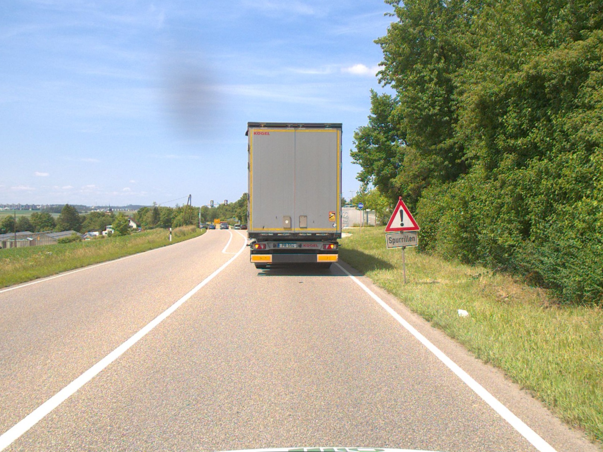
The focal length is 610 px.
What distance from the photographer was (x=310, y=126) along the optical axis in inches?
629

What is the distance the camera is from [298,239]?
19388 mm

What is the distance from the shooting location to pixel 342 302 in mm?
11105

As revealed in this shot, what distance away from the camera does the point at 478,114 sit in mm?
15466

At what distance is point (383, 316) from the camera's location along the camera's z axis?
964cm

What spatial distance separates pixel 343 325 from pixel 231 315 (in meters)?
1.96

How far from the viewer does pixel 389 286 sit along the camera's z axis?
13311 millimetres

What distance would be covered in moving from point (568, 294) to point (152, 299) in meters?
8.05

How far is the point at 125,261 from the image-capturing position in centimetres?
2395

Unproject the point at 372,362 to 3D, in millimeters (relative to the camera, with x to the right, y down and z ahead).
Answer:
(753, 1382, 6464)

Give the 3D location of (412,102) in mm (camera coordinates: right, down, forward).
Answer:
(4628, -4929, 25356)

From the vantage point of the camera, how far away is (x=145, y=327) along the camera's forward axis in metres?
8.44

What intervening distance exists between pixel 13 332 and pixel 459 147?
66.8 ft

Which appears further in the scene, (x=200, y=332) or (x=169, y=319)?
(x=169, y=319)

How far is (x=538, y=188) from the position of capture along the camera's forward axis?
13242 millimetres

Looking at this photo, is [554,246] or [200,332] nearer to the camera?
[200,332]

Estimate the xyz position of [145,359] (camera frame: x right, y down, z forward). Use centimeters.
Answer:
(-168, 137, 658)

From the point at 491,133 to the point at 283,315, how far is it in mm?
8878

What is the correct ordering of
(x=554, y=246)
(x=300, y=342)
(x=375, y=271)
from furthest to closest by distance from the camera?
(x=375, y=271) > (x=554, y=246) > (x=300, y=342)

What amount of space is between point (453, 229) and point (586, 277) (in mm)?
7209

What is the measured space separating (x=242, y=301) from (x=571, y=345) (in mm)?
5996

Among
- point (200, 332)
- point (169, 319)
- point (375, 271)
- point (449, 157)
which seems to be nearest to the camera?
point (200, 332)

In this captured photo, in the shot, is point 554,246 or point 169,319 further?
point 554,246
